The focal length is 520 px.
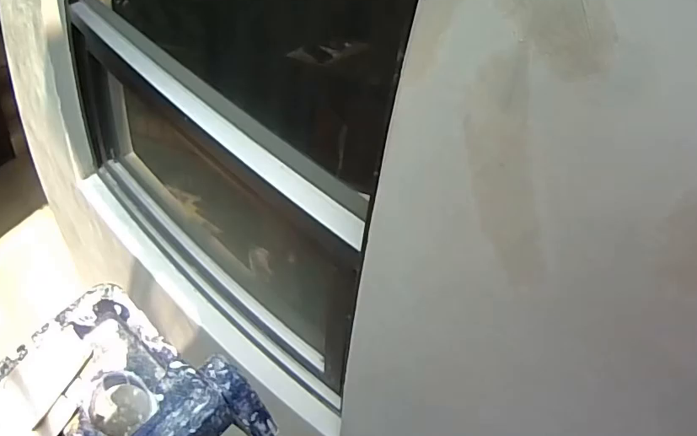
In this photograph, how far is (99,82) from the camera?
1159 millimetres

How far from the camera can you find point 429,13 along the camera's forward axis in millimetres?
338

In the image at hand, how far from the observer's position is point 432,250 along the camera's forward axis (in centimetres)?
45.5

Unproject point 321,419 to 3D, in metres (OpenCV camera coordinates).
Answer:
(-0.069, 0.385, 0.954)

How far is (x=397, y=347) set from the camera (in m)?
0.589

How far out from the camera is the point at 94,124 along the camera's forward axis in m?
1.242

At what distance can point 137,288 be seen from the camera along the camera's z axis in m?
1.348

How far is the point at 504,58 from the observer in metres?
0.312

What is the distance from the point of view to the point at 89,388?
1.346 feet

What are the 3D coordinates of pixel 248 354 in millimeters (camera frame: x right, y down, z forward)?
(-220, 281, 1053)

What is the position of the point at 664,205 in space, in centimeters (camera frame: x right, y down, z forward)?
(19.5, -0.7, 28.0)

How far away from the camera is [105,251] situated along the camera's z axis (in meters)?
1.488
